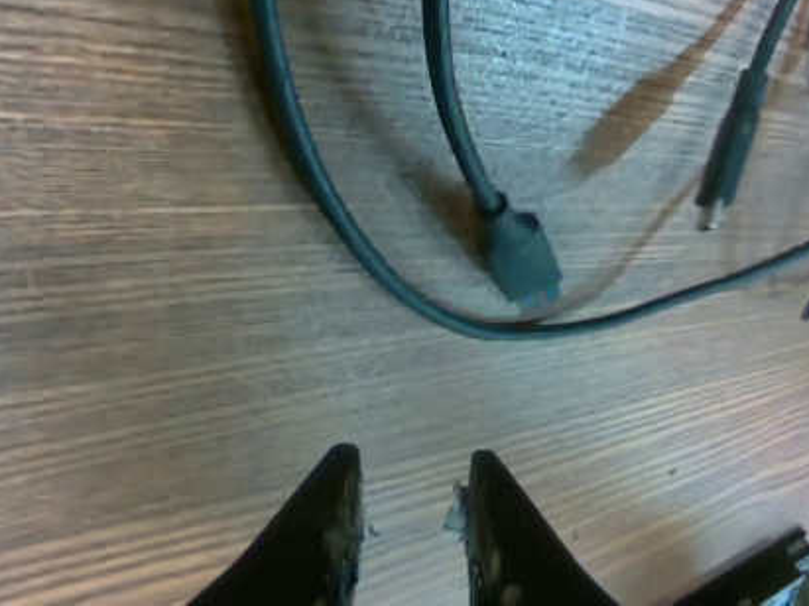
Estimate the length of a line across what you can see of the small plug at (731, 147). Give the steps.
Physical size: about 4.9 cm
Edges: (703, 228), (758, 72)
Apparent size = sqrt((758 - 703)^2 + (228 - 72)^2) = 165 px
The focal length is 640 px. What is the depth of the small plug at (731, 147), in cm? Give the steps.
Depth = focal length * physical size / apparent size = 640 * 4.9 / 165 = 19.0 cm
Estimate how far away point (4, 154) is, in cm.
8.8
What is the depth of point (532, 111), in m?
0.136
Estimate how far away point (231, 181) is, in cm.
10.8
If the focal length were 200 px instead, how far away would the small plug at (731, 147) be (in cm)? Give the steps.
Depth = focal length * physical size / apparent size = 200 * 4.9 / 165 = 5.9 cm
